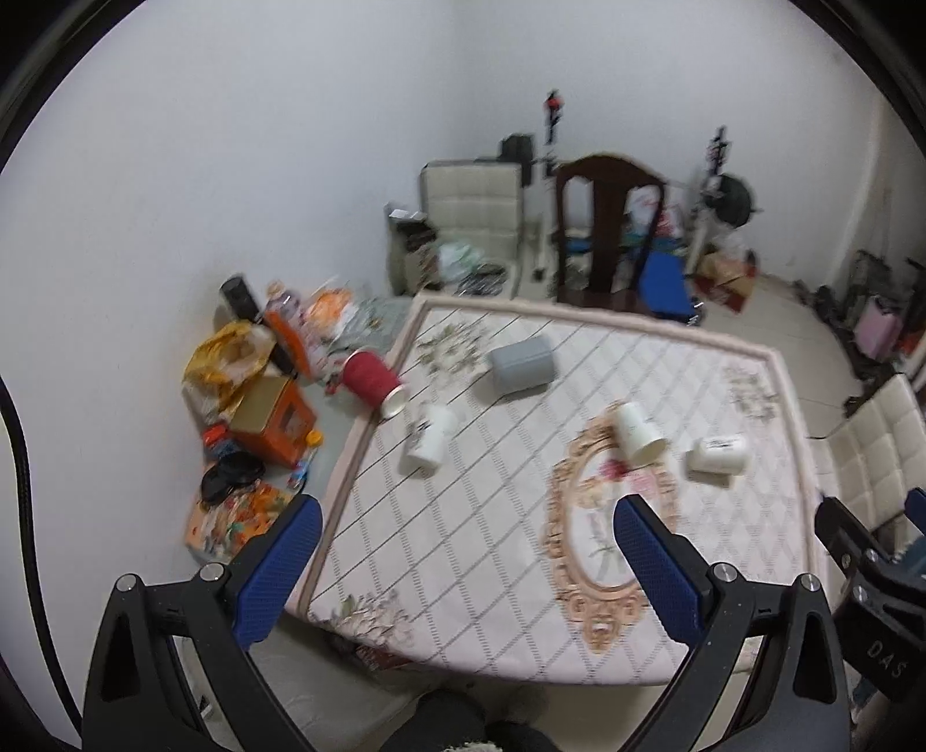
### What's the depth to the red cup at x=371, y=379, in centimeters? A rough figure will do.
Approx. 59 cm.

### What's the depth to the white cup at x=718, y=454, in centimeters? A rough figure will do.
Approx. 46 cm.

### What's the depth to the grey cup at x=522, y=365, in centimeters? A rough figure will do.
Approx. 58 cm.

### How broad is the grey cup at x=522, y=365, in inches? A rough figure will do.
Approx. 4 in.

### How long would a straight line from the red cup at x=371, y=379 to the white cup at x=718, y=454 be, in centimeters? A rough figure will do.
Approx. 59 cm.

